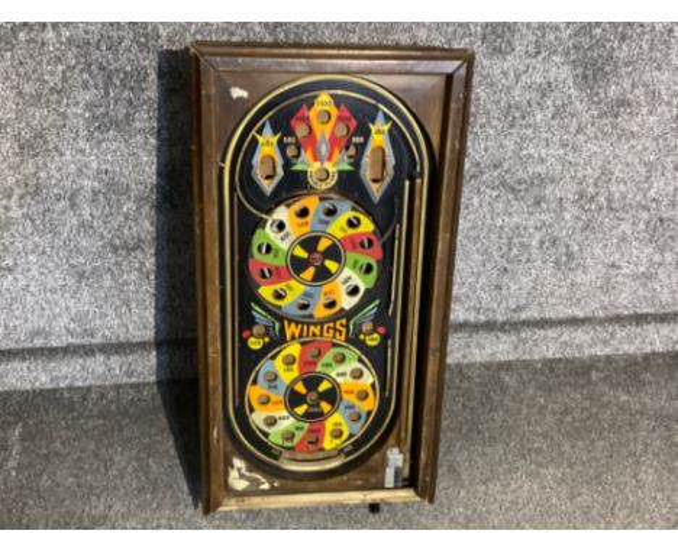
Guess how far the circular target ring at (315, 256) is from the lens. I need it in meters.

About 1.529 meters.

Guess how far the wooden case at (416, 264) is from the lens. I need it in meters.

About 1.542 meters.

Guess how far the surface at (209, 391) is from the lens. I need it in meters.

About 1.556 meters.

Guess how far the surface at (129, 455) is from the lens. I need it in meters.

About 1.715 meters.

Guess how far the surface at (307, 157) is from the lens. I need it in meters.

About 1.467 meters.

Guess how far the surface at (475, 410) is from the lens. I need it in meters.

About 1.842 meters.

